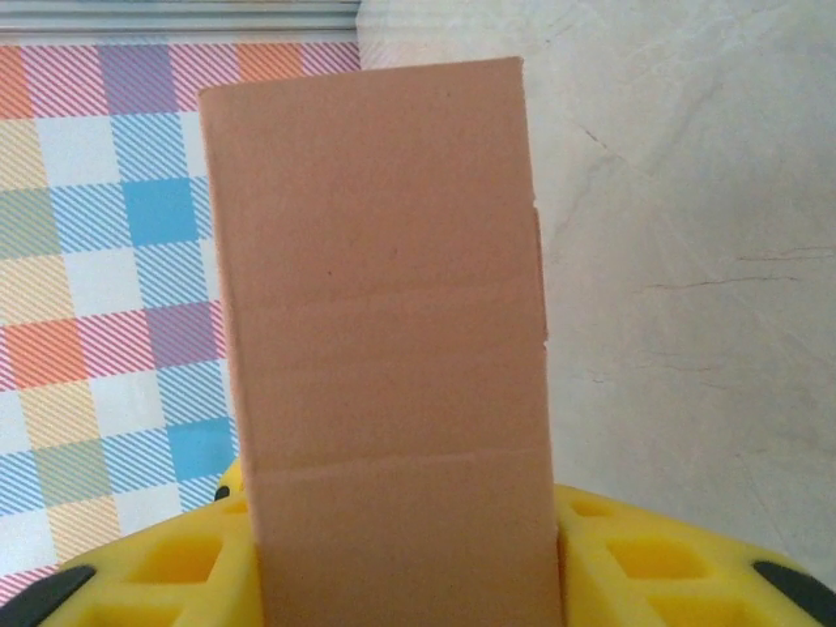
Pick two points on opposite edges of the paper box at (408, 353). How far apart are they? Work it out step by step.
Real span ≈ 4.1 cm
Edges: (231, 372), (545, 339)
Span in the image = √((545 - 231)² + (372 - 339)²) = 316 px
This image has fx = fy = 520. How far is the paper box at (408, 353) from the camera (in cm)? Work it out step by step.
Depth = focal length × real span / span in the image = 520 × 4.1 / 316 = 6.7 cm
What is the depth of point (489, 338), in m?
0.067
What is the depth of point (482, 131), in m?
0.065
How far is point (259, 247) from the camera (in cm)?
6.5
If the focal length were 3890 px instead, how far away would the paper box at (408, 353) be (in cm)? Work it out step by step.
Depth = focal length × real span / span in the image = 3890 × 4.1 / 316 = 50.5 cm
